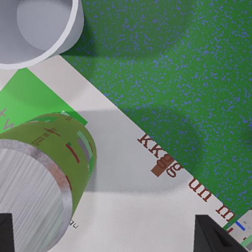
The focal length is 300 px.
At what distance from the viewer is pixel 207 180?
27.7 centimetres

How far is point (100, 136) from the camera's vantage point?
27.3cm

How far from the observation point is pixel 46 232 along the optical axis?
17.1cm

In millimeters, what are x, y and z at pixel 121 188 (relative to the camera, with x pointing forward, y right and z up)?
(281, -4, -58)

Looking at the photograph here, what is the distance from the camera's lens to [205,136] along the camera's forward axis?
26.9 centimetres

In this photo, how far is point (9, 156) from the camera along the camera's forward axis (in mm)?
164

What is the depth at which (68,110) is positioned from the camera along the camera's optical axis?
270 mm

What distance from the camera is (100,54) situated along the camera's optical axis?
260 mm

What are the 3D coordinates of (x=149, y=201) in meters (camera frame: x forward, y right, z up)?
(0.283, 0.022, -0.071)

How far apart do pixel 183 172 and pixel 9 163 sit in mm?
162

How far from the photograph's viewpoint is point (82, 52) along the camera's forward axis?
26.0 cm

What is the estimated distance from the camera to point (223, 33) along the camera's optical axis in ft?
0.829

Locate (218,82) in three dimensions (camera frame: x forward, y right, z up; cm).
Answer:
(26.0, 7.9, 3.7)

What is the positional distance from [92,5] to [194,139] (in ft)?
0.476

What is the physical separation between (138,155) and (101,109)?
54 millimetres
